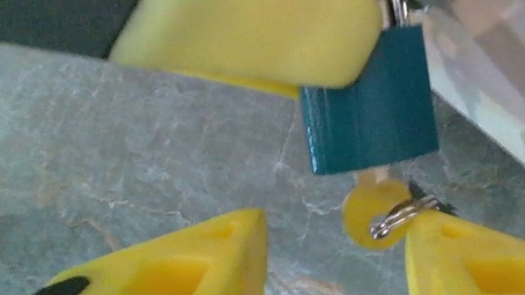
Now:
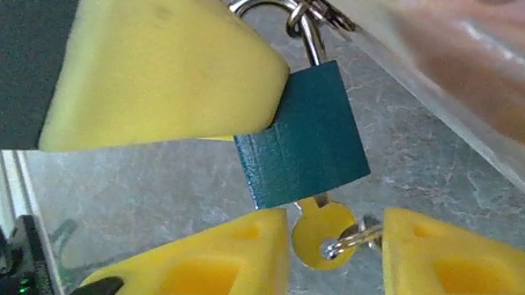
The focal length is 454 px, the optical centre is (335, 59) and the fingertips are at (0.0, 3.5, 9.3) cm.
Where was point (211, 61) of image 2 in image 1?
out of view
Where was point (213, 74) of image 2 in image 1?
[315, 10]
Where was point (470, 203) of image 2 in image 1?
[439, 176]
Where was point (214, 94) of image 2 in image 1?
[310, 34]
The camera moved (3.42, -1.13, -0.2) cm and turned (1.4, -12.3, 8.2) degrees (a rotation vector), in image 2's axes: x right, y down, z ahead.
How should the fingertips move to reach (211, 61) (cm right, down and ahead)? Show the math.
In image 1: out of view, so can't triangulate
Depth: about 7.6 cm
Right of the camera = (x - centre x) * depth / focal length = (211 - 335) * 7.6 / 454 = -2.1 cm
Down from the camera = (y - centre y) * depth / focal length = (61 - 59) * 7.6 / 454 = 0.0 cm
Offset = (right, down, depth) - fingertips = (-2.1, 0.0, 7.6) - (0.0, 3.5, 9.3) = (-2.1, -3.5, -1.7) cm
Between the fingers? no
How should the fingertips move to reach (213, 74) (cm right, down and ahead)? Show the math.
In image 1: (315, 10)
Lens distortion: small
Corrected for the turn = (315, 10) rotated by (-1.4, 12.3, -8.2) degrees = (407, 17)
Parallax in x = 407 - 213 = 194 px
Pixels from centre = 407 - 335 = 72 px
Depth = (focal length * move right - pixels from centre * move ahead) / parallax = (454 * 3.42 - 72 * (-0.2)) / 194 = (1552.68 - (-14.4)) / 194 = 1567.08 / 194 = 8.1 cm
Right of the camera = (x - centre x) * depth / focal length = (213 - 335) * 8.1 / 454 = -2.2 cm
Down from the camera = (y - centre y) * depth / focal length = (74 - 59) * 8.1 / 454 = 0.3 cm
Offset = (right, down, depth) - fingertips = (-2.2, 0.3, 8.1) - (0.0, 3.5, 9.3) = (-2.2, -3.2, -1.2) cm
Between the fingers? no
